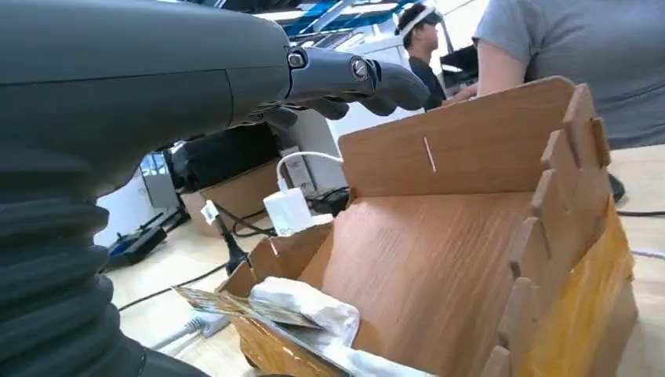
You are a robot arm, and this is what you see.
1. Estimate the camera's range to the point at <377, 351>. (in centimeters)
18.1 centimeters
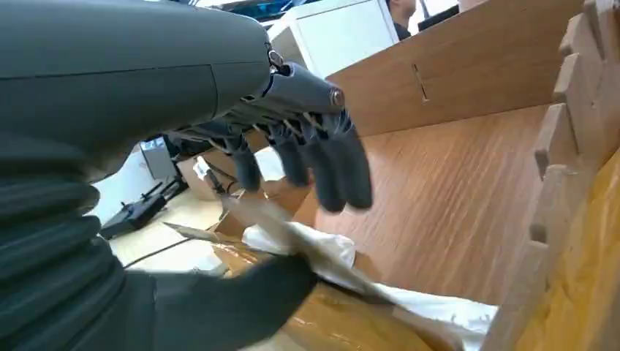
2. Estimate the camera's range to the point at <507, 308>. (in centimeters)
6.9 centimeters
